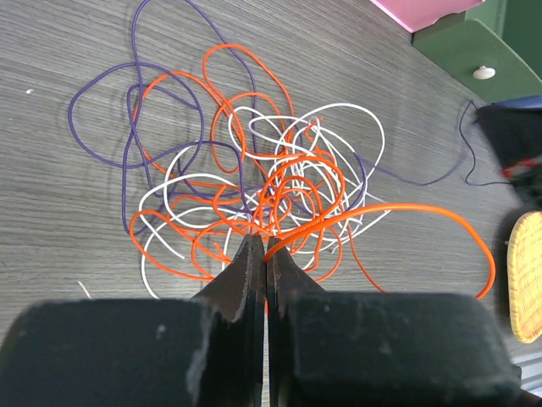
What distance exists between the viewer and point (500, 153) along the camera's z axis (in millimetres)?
264

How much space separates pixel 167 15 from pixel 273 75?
3.48 inches

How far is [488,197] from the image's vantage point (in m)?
0.464

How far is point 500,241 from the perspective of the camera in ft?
1.602

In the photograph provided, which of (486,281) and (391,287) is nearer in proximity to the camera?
(391,287)

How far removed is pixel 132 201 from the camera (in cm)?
21.7

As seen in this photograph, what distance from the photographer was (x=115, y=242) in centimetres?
21.2

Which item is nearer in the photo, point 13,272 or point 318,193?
point 13,272

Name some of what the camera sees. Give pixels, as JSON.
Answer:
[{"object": "red-orange strand", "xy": [406, 209]}]

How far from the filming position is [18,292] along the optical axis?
0.186m

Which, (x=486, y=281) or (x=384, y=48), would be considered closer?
(x=384, y=48)

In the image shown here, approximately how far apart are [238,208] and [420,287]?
10.10 inches

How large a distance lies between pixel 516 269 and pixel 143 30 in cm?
53.0

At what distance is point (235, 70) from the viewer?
0.828 ft

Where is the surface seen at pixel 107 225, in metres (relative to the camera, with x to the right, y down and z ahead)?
(-0.104, 0.013, 0.210)

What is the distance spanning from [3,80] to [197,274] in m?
0.163

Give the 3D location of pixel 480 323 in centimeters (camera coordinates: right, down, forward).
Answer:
(2.1, 1.2, 3.3)

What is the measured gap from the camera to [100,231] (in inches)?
8.17
